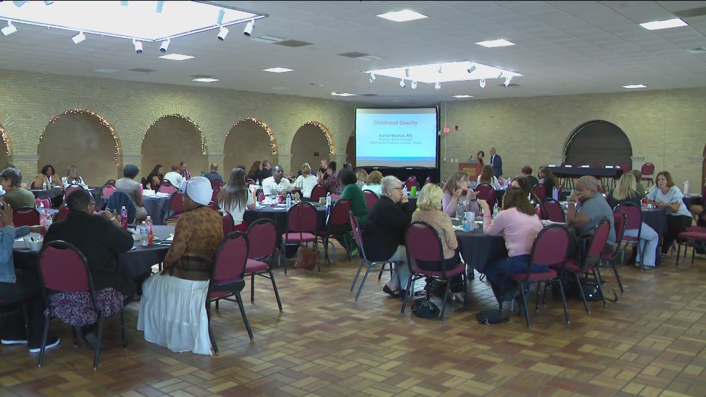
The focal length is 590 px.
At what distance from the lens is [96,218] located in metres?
4.29

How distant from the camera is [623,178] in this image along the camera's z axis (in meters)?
7.99

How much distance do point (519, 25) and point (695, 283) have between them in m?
3.78

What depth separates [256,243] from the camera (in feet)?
17.9

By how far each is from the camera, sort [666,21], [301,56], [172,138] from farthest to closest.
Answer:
[172,138] → [301,56] → [666,21]

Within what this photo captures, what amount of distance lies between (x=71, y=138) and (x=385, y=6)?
12422mm

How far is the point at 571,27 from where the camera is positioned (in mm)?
7551

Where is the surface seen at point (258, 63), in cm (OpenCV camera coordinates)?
(-178, -256, 1116)

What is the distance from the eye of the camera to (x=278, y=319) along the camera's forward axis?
5.60 m

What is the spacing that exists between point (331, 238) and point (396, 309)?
4152 millimetres

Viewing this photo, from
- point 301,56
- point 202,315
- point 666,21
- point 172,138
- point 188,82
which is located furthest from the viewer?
point 172,138

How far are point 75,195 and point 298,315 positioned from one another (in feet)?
7.83

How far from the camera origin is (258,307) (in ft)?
19.6

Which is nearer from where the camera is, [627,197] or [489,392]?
[489,392]

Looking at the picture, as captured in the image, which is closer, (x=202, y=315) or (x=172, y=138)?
(x=202, y=315)

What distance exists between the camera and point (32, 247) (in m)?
4.68

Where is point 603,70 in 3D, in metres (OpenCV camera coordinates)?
(5.13, -2.62, 12.11)

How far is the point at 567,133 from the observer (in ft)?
60.4

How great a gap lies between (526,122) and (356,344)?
15.8 meters

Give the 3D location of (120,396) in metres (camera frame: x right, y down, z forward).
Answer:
(-1.51, 1.28, 3.84)

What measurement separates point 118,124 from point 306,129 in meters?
8.63

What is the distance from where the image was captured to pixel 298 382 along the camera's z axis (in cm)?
407

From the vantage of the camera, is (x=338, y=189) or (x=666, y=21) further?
(x=338, y=189)
